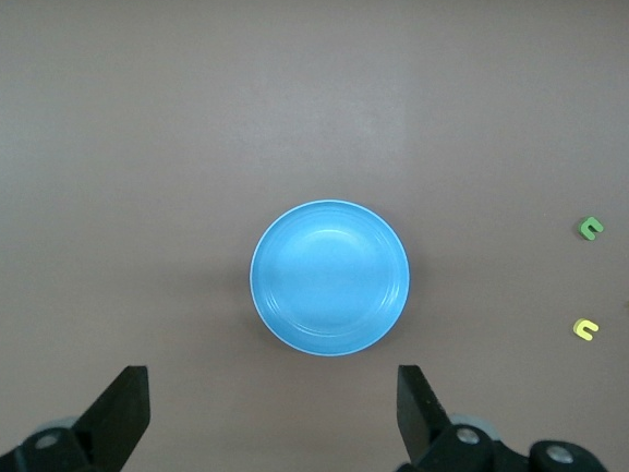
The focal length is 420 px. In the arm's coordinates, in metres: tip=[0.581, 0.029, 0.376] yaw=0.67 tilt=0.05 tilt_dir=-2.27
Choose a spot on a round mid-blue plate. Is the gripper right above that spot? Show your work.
Round mid-blue plate: at (330, 267)
Spot straight below the gripper: (307, 235)
Offset right in the image: about 0.030 m
Offset up in the image: about -0.041 m
Image right, in the arm's axes = (cos(yaw), sin(yaw)) = (cos(0.67), sin(0.67)) = (0.784, 0.621)
Image up, in the arm's axes = (-sin(yaw), cos(yaw)) = (-0.621, 0.784)
Move = offset right * image right + offset up * image up = 0.030 * (0.784, 0.621) + (-0.041) * (-0.621, 0.784) = (0.049, -0.014) m
Target = tip + move = (0.581, 0.029) + (0.049, -0.014) = (0.630, 0.015) m
Distance to move = sqrt(0.049^2 + (-0.014)^2) = 0.051 m
Lined up (within 0.02 m)? 0.051 >= 0.02, so no
